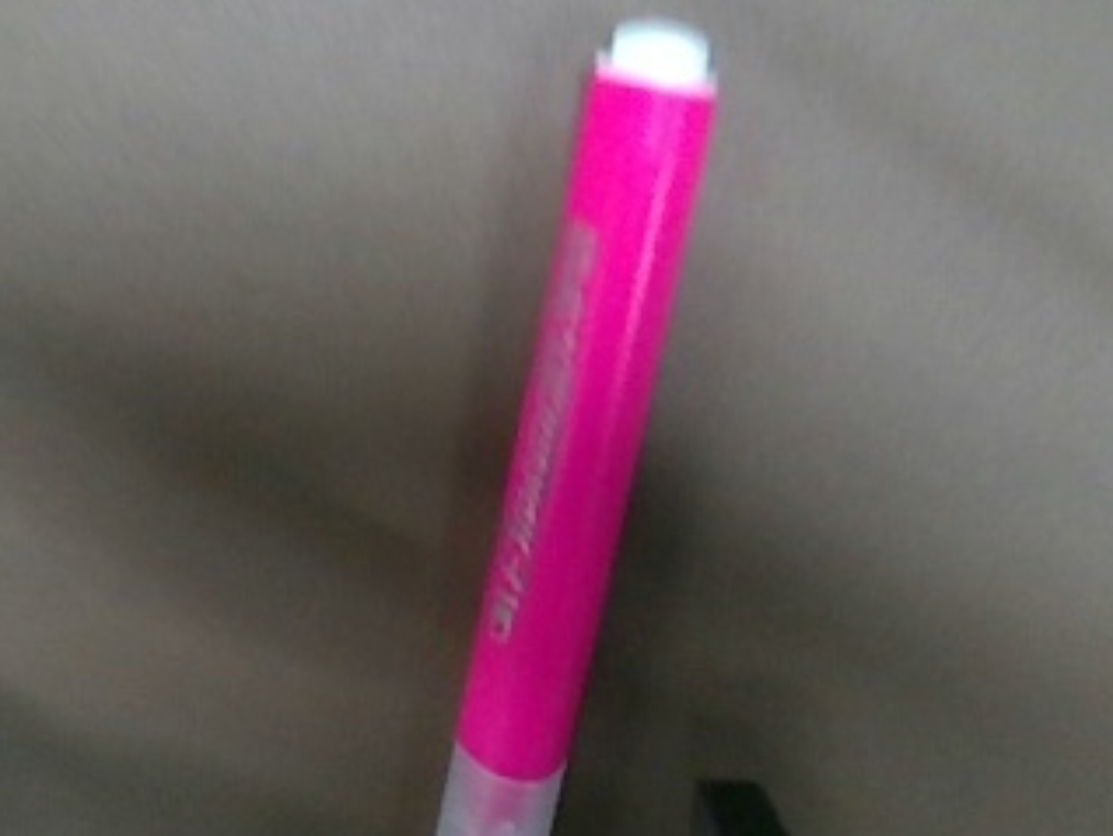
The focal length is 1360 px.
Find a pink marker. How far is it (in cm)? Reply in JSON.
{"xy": [645, 124], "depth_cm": 14.8}
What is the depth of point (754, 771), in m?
0.18
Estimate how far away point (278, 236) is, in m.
0.17
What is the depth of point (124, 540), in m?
0.18
